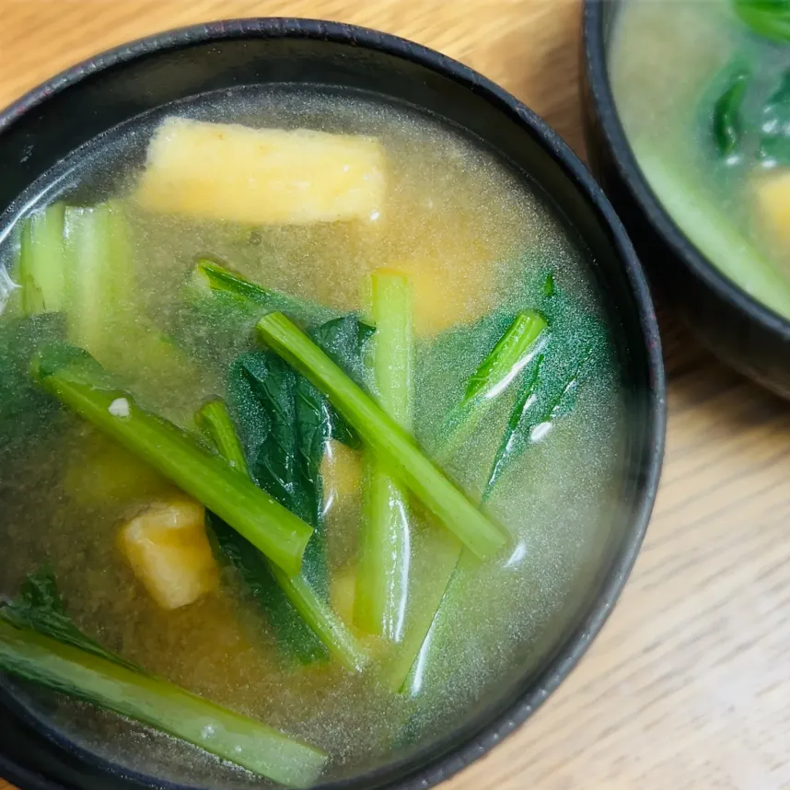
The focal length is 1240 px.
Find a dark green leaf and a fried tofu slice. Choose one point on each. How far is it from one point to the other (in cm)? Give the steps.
Dark green leaf: pixel (284, 443), depth ≈ 17.7 cm
Fried tofu slice: pixel (262, 173), depth ≈ 18.9 cm
Offset in the image plane ≈ 4.1 cm
Depth offset = 18.9 − 17.7 = 1.2 cm
Straight-line distance = √(offset in the image plane² + depth offset²) = √(4.1² + 1.2²) = 4.3 cm
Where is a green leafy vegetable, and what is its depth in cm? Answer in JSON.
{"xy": [384, 482], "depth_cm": 17.6}
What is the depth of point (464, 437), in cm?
18.2
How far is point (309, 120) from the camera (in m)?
0.198
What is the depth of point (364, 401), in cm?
17.6
